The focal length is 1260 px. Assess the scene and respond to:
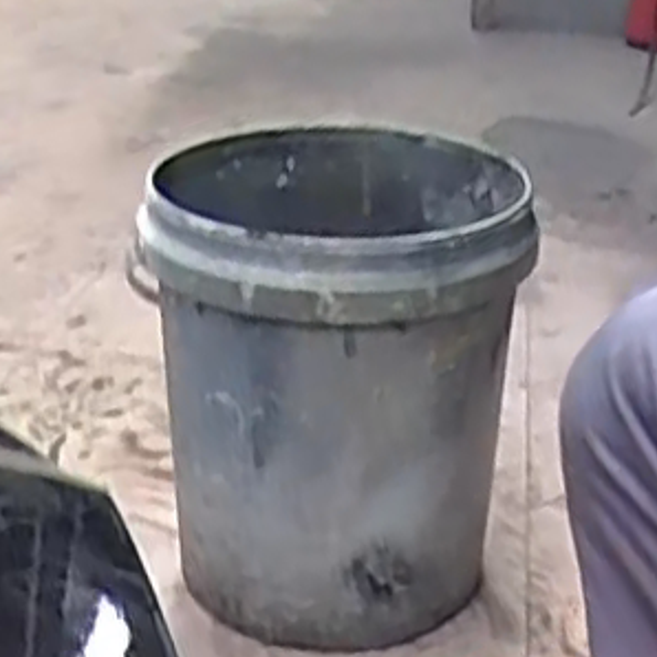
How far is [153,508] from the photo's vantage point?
1.24 metres

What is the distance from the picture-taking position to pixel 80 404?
4.787 feet

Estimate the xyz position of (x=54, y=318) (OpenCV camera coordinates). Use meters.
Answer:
(-0.370, -0.013, 1.705)

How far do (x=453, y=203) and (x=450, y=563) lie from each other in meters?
0.31

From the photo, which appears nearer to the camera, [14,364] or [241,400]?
[241,400]

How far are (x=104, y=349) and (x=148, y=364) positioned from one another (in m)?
0.06

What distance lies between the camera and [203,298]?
0.93 metres

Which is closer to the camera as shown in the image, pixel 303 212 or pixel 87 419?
pixel 303 212

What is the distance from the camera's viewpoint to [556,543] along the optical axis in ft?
3.93

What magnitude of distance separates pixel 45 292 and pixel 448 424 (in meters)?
0.98

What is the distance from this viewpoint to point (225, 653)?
41.99 inches

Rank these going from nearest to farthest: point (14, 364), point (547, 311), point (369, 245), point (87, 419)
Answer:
1. point (369, 245)
2. point (87, 419)
3. point (14, 364)
4. point (547, 311)

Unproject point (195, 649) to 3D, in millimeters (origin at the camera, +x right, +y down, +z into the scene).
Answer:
(-116, 278, 1091)

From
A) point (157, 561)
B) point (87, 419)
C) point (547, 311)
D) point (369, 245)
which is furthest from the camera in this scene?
point (547, 311)

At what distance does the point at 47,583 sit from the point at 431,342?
339 mm

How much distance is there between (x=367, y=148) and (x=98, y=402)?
1.666 feet

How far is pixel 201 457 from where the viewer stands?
1.04 m

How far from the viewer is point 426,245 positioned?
35.31 inches

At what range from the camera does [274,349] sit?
91.4 centimetres

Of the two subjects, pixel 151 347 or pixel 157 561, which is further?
pixel 151 347

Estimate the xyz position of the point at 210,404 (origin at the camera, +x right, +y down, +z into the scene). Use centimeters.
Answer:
(-9.3, 6.0, 99.5)

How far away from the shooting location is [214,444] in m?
1.01

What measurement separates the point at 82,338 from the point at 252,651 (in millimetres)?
706
